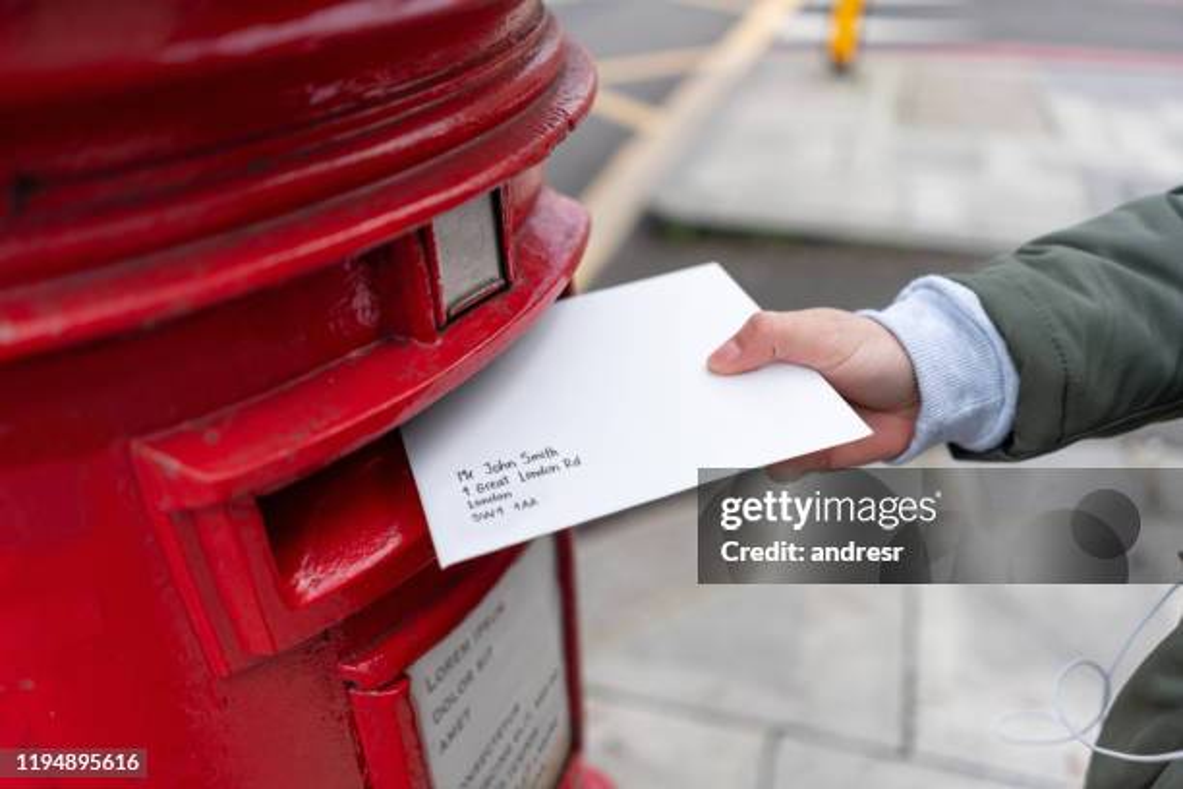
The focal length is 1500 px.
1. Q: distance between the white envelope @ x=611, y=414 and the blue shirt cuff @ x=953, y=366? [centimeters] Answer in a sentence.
A straight line from the white envelope @ x=611, y=414 to the blue shirt cuff @ x=953, y=366 would be 19.5 centimeters long.
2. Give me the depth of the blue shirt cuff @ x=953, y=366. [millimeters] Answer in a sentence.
The blue shirt cuff @ x=953, y=366 appears at a camera distance of 778 millimeters.
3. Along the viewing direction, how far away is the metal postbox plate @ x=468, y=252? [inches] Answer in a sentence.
The distance between the lens and the metal postbox plate @ x=468, y=252 is 25.4 inches.
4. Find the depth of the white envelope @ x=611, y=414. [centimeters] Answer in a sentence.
Looking through the camera, the white envelope @ x=611, y=414 is about 70.3 centimeters away.
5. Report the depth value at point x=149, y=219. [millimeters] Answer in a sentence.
Point x=149, y=219 is at a depth of 537 millimeters.
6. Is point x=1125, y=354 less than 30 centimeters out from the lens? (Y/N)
N
